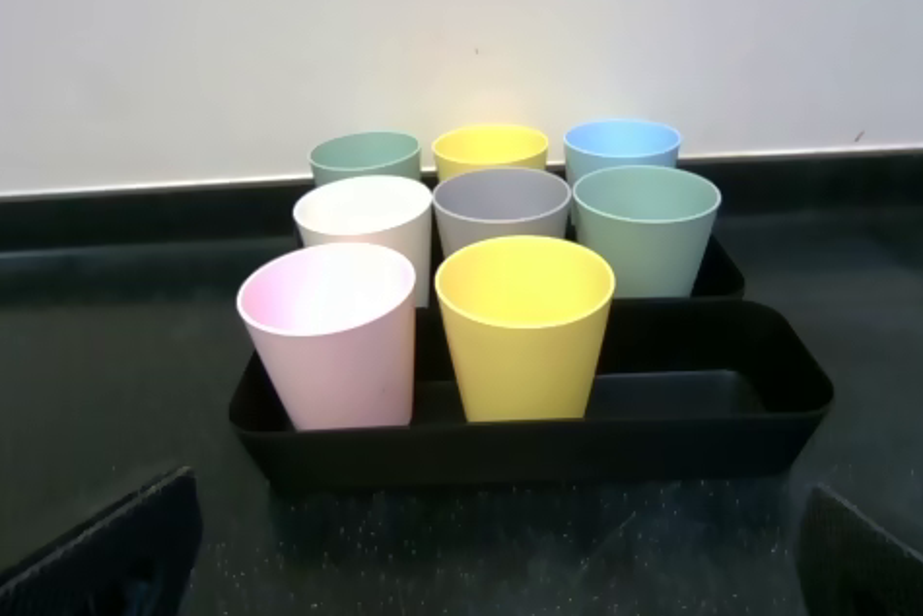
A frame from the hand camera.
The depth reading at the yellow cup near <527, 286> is 303 mm.
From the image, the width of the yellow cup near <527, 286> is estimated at 64 mm.
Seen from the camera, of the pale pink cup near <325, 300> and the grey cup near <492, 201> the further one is the grey cup.
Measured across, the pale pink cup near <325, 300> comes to 67 mm.
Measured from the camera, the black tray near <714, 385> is 331 mm away.
